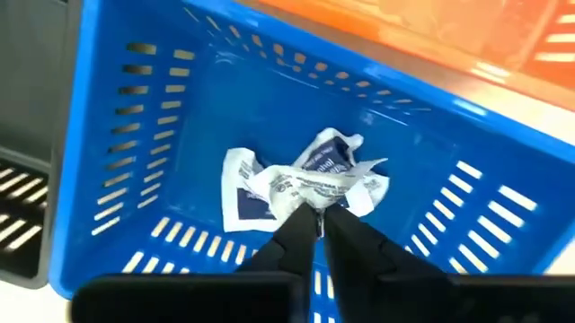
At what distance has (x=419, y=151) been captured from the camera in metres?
0.14

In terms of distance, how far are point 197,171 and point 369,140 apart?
8.4 centimetres

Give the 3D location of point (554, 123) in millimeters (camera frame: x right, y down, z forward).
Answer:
(121, -18, 132)

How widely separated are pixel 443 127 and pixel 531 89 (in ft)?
0.14

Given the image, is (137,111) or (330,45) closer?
(330,45)

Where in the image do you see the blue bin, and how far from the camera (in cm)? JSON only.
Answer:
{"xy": [163, 135], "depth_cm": 12.4}

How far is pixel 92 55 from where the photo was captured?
75 millimetres

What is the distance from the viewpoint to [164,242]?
134 mm

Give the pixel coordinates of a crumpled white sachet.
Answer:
(301, 183)

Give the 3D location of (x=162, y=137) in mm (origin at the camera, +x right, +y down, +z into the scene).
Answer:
(-54, -11, 124)

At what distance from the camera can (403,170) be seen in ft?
0.46

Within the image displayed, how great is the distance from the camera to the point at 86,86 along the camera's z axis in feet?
0.26

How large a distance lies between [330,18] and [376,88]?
26 mm

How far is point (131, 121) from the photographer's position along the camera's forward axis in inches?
3.97

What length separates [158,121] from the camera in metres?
0.12

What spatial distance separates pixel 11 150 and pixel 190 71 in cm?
10.7

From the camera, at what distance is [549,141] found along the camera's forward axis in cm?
7.8

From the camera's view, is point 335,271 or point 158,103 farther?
point 158,103

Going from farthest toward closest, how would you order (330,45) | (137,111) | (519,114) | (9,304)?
(9,304) → (519,114) → (137,111) → (330,45)
